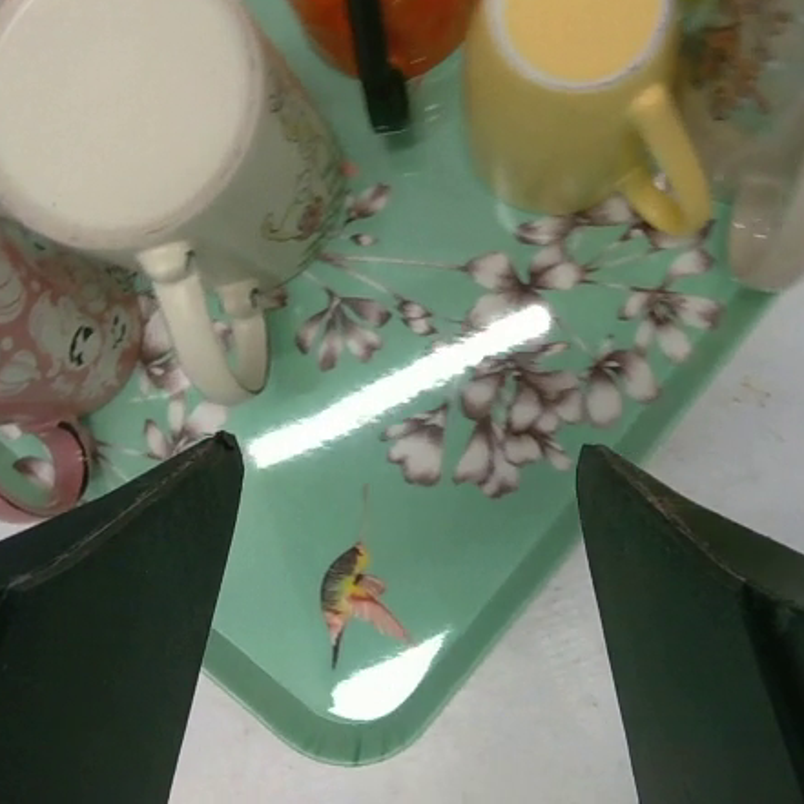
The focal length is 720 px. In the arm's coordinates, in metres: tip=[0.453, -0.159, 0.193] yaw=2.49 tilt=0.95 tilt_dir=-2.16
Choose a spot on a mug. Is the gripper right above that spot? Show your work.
Mug: at (143, 128)
Where the gripper would land: (459, 437)
Offset right in the picture ~ -0.092 m
Offset up in the picture ~ 0.098 m
Picture right, in the arm's axes = (cos(yaw), sin(yaw)) = (cos(2.49), sin(2.49)) = (-0.795, 0.606)
Picture up, in the arm's axes = (-sin(yaw), cos(yaw)) = (-0.606, -0.795)
Move = offset right * picture right + offset up * picture up = -0.092 * (-0.795, 0.606) + 0.098 * (-0.606, -0.795) = (0.014, -0.134) m
Goal = tip + move = (0.453, -0.159) + (0.014, -0.134) = (0.467, -0.293) m
Distance to move = sqrt(0.014**2 + (-0.134)**2) = 0.135 m
Lined up (within 0.02 m)? 0.135 >= 0.02, so no
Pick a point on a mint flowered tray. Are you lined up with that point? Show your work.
Mint flowered tray: at (418, 398)
Where the gripper would land: (459, 437)
Offset right in the picture ~ -0.018 m
Offset up in the picture ~ 0.017 m
Picture right, in the arm's axes = (cos(yaw), sin(yaw)) = (cos(2.49), sin(2.49)) = (-0.795, 0.606)
Picture up, in the arm's axes = (-sin(yaw), cos(yaw)) = (-0.606, -0.795)
Move = offset right * picture right + offset up * picture up = -0.018 * (-0.795, 0.606) + 0.017 * (-0.606, -0.795) = (0.004, -0.024) m
Goal = tip + move = (0.453, -0.159) + (0.004, -0.024) = (0.457, -0.183) m
Distance to move = sqrt(0.004**2 + (-0.024)**2) = 0.024 m
Lined up (within 0.02 m)? 0.024 >= 0.02, so no
